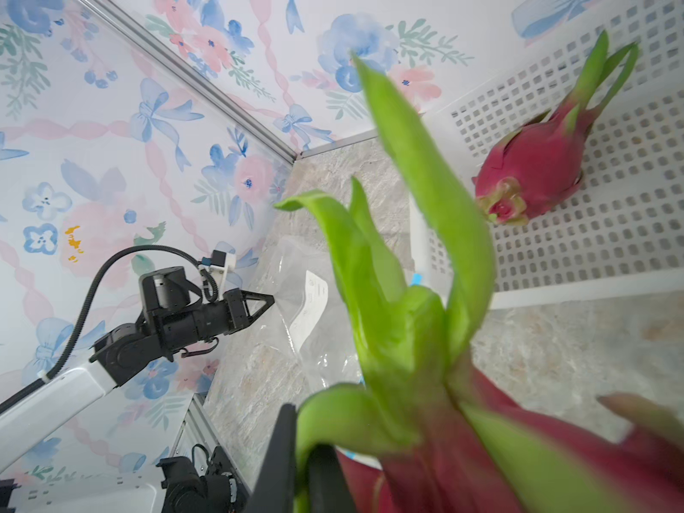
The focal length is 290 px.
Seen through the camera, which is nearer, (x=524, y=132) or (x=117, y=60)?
(x=524, y=132)

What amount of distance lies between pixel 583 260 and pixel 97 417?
959 millimetres

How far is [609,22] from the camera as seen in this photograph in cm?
32.2

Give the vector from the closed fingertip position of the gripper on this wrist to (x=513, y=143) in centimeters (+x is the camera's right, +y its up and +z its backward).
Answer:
(19.5, 16.5, -24.6)

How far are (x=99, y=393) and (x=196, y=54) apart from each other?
0.681 meters

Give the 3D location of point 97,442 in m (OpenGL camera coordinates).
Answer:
(-0.596, -0.423, -0.626)

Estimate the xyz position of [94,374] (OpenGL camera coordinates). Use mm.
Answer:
(-342, -152, -353)

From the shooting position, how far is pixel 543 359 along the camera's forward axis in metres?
0.335

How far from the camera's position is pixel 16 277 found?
499 millimetres

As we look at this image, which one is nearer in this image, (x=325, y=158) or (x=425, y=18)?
(x=425, y=18)

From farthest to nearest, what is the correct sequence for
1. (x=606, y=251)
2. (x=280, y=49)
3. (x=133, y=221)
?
1. (x=133, y=221)
2. (x=280, y=49)
3. (x=606, y=251)

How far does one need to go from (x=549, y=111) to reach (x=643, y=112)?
8.3 cm

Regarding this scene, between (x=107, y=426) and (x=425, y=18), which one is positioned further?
(x=107, y=426)

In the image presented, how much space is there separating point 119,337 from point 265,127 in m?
0.644

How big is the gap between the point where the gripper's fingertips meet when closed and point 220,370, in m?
0.755

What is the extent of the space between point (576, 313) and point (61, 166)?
2.915ft

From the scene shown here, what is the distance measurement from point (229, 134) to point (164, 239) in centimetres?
32.4

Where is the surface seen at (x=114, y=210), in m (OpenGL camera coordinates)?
(-0.532, 0.101, -0.606)

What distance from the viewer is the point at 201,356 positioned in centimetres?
78.4

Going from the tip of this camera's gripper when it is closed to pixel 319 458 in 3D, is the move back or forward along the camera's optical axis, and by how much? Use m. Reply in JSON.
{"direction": "back", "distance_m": 0.024}

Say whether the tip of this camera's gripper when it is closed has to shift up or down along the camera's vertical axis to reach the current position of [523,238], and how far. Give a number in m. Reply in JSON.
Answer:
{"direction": "up", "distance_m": 0.071}

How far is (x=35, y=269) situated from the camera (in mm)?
518

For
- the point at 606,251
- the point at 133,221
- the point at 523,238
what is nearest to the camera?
the point at 606,251

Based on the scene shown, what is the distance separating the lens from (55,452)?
570 mm

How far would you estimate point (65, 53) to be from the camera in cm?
52.7

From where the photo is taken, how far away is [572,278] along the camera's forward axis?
13.41 inches

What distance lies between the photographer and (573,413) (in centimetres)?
30.5
